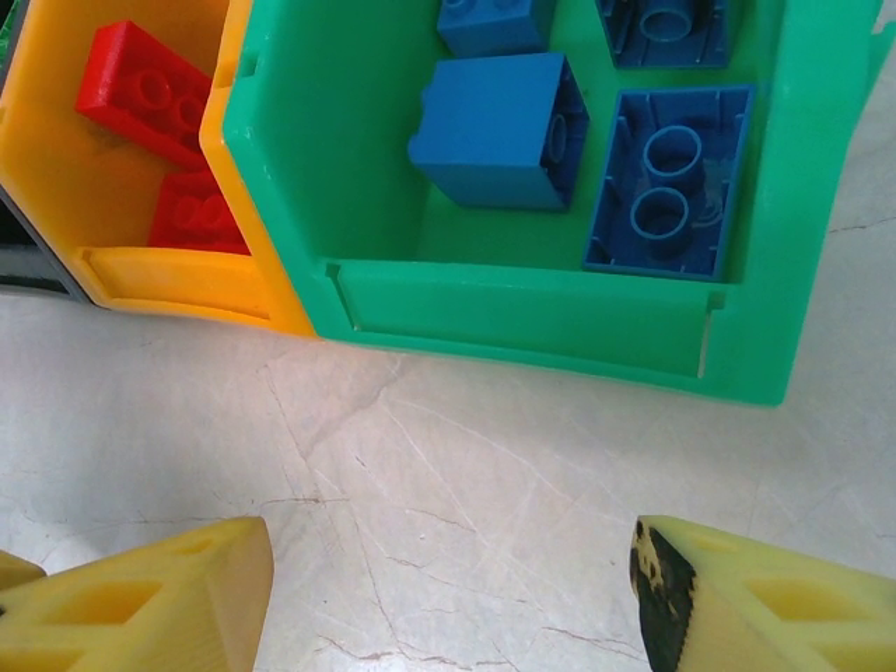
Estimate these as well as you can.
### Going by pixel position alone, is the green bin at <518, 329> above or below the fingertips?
above

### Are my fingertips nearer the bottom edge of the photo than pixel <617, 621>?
no

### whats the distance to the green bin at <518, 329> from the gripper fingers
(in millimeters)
55 mm

